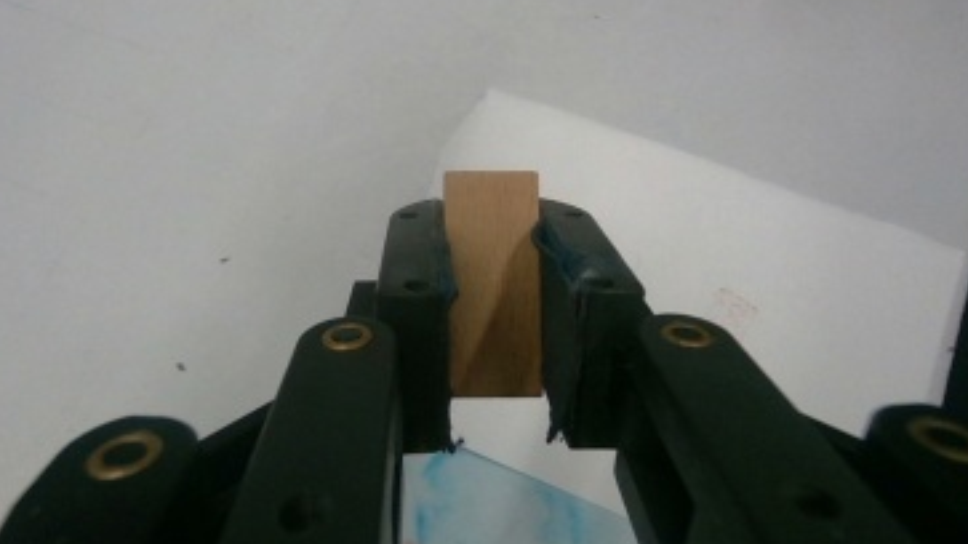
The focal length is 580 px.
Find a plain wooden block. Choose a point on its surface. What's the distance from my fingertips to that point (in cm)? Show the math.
Where the fingertips would meet: pixel (481, 263), depth ~ 10.8 cm
Plain wooden block: pixel (494, 281), depth ~ 10.1 cm
Ahead = object depth - fingertip depth = 10.1 - 10.8 = -0.7 cm
Right of the fingertips ~ 0.2 cm
Down from the fingertips ~ 0.3 cm
Total distance = sqrt(ahead**2 + right**2 + down**2) = sqrt((-0.7)**2 + 0.2**2 + 0.3**2) = 0.8 cm
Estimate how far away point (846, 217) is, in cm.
17.5
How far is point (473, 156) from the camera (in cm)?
18.7
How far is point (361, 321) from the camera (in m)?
0.08
